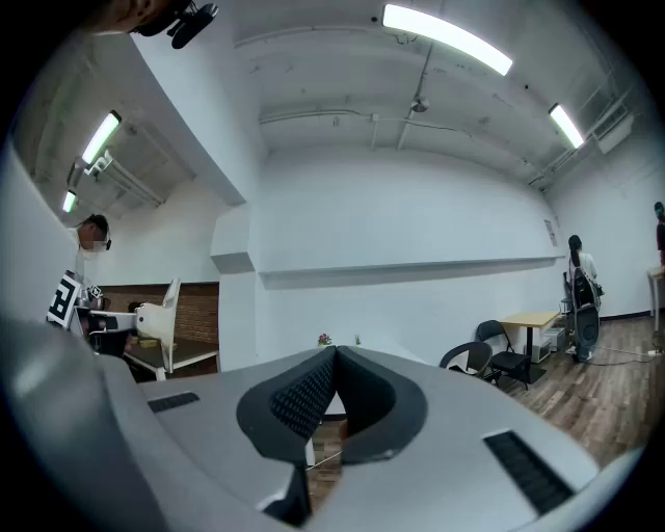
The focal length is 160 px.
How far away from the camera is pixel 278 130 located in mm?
1504

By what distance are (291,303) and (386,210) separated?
135.0 centimetres

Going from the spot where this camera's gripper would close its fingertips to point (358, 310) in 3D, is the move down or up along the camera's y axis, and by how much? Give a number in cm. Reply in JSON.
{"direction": "down", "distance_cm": 35.9}

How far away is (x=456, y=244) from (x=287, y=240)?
5.809 feet

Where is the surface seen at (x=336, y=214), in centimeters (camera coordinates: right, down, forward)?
(0.5, -53.0, 152.7)

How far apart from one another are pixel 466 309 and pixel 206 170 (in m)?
2.826

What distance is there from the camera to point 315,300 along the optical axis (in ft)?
4.903

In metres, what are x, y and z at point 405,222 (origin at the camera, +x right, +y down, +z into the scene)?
(0.718, -0.456, 1.499)

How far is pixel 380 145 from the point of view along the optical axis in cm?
178.9

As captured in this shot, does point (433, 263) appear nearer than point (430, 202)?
Yes

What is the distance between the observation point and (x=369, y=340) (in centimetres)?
140.4

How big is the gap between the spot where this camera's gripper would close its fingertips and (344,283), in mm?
1431

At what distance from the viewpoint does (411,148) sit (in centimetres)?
177.9

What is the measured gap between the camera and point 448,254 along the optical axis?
4.645ft

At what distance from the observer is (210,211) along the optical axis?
1610 mm

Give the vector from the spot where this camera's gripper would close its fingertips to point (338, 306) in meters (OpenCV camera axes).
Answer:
(0.032, 0.319, 1.376)

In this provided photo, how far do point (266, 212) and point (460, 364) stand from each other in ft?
8.545

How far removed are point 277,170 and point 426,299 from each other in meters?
2.257

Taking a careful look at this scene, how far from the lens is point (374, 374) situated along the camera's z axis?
68 mm

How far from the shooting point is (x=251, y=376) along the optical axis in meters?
0.063

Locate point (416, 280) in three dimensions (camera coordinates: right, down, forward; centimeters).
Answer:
(83.7, 13.2, 152.6)

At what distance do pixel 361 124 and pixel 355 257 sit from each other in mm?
1660

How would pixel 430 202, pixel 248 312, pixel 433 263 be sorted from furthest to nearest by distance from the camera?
1. pixel 430 202
2. pixel 433 263
3. pixel 248 312

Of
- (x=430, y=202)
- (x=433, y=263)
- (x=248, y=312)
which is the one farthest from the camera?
(x=430, y=202)

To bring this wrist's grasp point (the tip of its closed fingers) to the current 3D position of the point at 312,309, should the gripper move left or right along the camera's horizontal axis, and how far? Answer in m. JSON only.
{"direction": "left", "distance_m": 0.218}
